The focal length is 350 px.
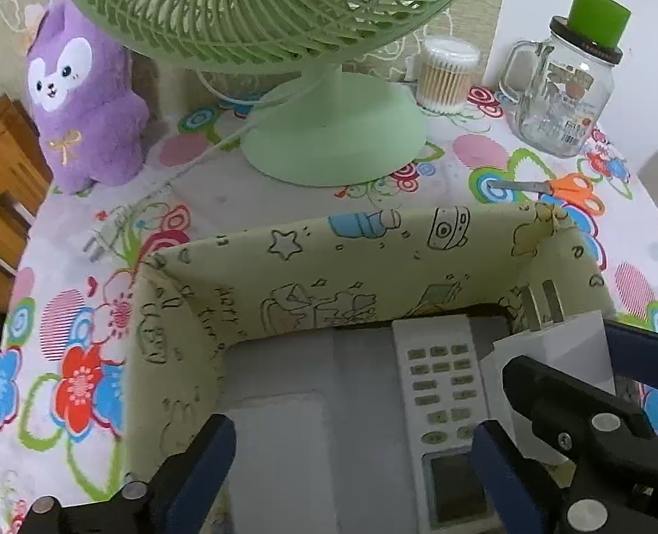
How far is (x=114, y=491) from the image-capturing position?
0.544 feet

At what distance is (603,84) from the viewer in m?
0.216

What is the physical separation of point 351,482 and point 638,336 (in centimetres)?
15.6

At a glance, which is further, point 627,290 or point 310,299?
point 627,290

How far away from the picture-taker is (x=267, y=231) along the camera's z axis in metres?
0.136

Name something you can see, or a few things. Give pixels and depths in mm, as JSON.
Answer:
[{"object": "remote", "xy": [443, 418], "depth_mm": 156}, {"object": "white block", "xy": [285, 475], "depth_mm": 137}]

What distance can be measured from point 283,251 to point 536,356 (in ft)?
0.334

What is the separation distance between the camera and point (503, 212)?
13.6 centimetres

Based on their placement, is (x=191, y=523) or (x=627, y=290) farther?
(x=627, y=290)

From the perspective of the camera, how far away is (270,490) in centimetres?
13.5

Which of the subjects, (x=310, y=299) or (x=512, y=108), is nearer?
(x=310, y=299)

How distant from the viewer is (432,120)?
32.9cm

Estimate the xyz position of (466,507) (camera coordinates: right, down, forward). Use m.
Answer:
(0.067, 0.115, 0.132)

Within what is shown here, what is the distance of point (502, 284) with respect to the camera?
0.570 ft

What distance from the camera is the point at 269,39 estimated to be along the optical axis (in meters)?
0.148

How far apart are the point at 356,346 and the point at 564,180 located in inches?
10.48

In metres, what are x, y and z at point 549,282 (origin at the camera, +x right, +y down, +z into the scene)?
(0.107, 0.004, 0.148)

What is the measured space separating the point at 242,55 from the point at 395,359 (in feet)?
0.643
